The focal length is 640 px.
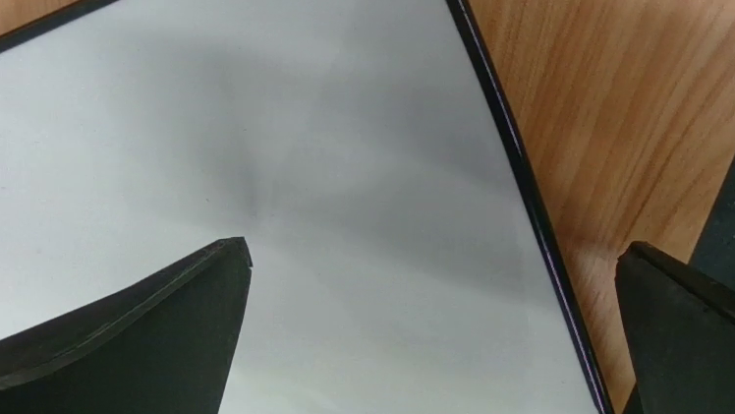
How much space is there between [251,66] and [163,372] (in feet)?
0.256

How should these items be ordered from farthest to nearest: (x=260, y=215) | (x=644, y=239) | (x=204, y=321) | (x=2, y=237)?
(x=2, y=237)
(x=260, y=215)
(x=644, y=239)
(x=204, y=321)

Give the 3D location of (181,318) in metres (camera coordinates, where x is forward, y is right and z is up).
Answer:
(0.117, -0.033, -0.020)

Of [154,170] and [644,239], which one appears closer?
[644,239]

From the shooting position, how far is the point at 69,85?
0.569ft

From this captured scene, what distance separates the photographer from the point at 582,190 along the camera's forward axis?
14.9 centimetres

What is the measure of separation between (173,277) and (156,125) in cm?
6.2

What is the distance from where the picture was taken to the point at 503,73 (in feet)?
0.467

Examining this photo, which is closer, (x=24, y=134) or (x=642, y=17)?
(x=642, y=17)

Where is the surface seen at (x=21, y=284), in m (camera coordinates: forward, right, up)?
(0.207, -0.106, -0.024)

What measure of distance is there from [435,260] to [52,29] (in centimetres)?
11.4

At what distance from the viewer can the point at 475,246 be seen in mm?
163

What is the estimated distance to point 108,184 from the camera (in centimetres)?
18.3

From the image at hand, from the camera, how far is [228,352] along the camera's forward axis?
0.470 ft

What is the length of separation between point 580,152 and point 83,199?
0.451ft

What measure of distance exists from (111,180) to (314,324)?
0.227ft

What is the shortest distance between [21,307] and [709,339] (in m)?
0.199

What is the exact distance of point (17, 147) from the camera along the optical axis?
0.186 m

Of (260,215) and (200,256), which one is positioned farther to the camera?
(260,215)

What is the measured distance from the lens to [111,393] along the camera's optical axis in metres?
0.094

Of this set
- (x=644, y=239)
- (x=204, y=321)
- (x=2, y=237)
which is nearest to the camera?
(x=204, y=321)

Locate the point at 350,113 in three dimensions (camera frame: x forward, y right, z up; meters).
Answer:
(0.156, -0.004, 0.023)

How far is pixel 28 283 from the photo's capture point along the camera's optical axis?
206 millimetres
